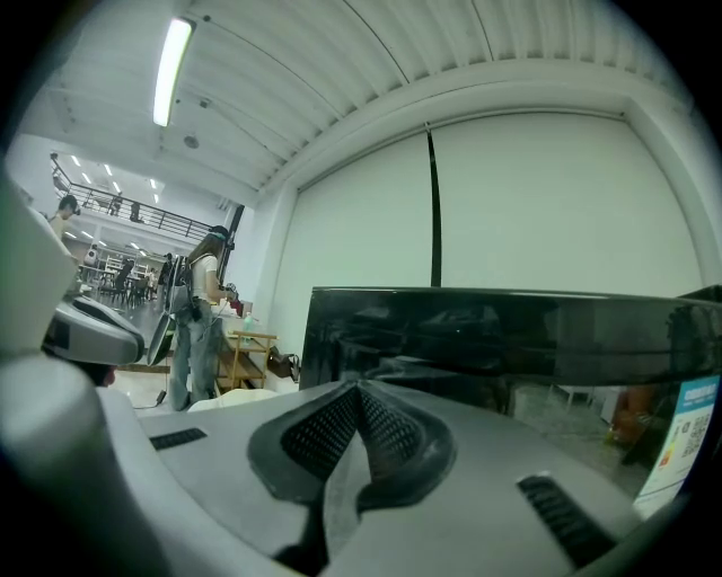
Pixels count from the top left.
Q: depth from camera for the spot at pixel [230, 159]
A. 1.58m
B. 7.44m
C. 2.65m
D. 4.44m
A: A
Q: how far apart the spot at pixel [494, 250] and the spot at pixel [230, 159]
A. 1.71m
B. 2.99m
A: B
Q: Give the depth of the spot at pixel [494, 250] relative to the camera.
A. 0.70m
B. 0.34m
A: A
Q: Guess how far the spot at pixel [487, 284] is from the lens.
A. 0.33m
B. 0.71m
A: B
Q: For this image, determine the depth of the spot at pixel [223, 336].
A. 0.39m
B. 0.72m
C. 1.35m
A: C
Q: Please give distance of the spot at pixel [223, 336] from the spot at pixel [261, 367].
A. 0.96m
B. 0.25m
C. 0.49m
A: C
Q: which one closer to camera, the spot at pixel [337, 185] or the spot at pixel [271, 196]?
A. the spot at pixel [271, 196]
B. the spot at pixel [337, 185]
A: B
